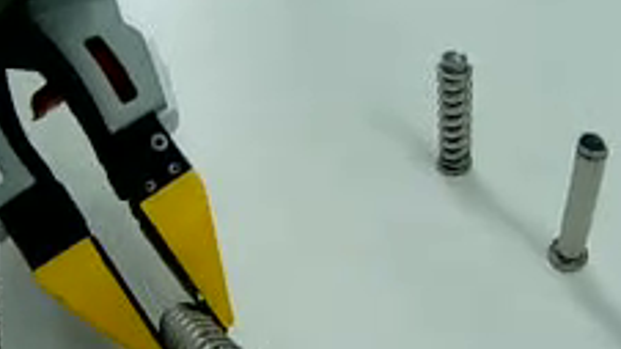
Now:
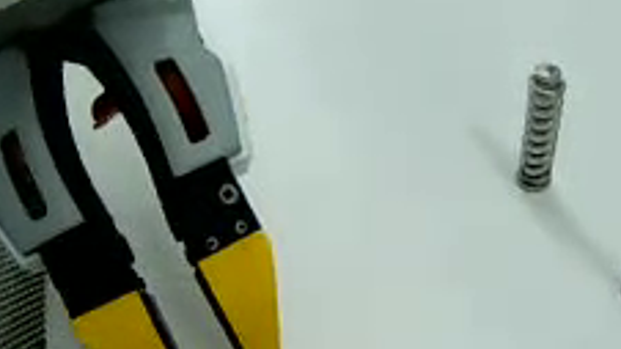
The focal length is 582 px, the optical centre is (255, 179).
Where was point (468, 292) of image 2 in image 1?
[396, 272]
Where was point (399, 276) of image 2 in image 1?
[330, 262]
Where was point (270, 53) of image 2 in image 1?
[203, 73]
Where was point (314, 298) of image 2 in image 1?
[250, 289]
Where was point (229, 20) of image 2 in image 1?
[163, 46]
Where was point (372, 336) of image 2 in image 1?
[306, 319]
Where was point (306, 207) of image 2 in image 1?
[239, 208]
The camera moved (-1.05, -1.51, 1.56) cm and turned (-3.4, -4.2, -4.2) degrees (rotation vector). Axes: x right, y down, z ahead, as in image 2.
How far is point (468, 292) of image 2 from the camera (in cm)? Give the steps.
In image 1: (396, 272)
Lens distortion: too large to triangulate
Depth ~ 21.4 cm
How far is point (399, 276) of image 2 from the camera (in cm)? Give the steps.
In image 1: (330, 262)
Lens distortion: small
Without the rotation = (330, 262) rotated by (3.4, 4.2, 4.2) degrees = (368, 235)
Parallax in y = 235 - 276 = -41 px
Pixels from centre = 235 - 179 = 56 px
Depth = (focal length * move down - pixels from centre * move ahead) / parallax = (582 * (-1.51) - 56 * 1.56) / (-41) = (-878.82 - 87.36) / (-41) = -966.18 / (-41) = 23.6 cm
